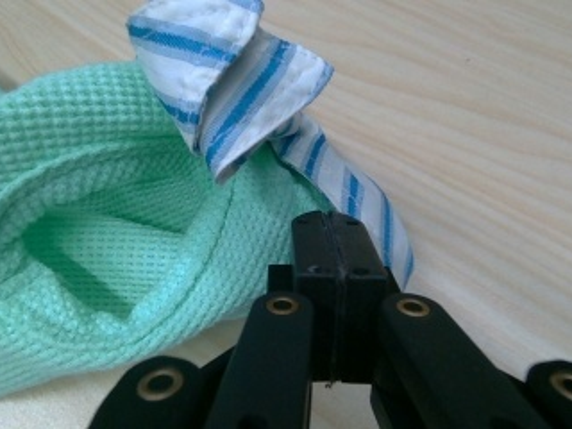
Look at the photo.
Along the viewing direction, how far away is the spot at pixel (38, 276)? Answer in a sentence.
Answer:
Measured from the camera, the spot at pixel (38, 276) is 3.6 inches away.
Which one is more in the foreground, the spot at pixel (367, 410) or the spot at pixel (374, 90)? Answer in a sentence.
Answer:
Between the spot at pixel (367, 410) and the spot at pixel (374, 90), the one more in the foreground is the spot at pixel (367, 410).
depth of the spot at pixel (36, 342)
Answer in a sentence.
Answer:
The spot at pixel (36, 342) appears at a camera distance of 3.5 inches.
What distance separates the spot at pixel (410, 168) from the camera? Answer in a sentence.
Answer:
The depth at the spot at pixel (410, 168) is 6.1 inches.
